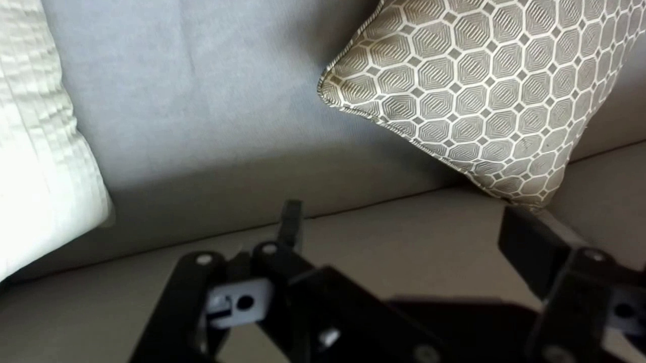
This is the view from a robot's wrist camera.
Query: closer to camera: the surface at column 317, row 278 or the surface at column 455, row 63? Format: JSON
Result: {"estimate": "surface at column 317, row 278"}
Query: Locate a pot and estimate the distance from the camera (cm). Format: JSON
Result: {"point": null, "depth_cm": null}
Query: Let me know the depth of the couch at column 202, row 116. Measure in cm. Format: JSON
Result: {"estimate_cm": 51.0}
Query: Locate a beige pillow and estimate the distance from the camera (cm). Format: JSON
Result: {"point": [484, 91], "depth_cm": 48.4}
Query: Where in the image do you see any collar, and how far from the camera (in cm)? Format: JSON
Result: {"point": null, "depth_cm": null}
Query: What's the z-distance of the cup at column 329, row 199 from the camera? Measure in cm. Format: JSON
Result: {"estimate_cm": null}
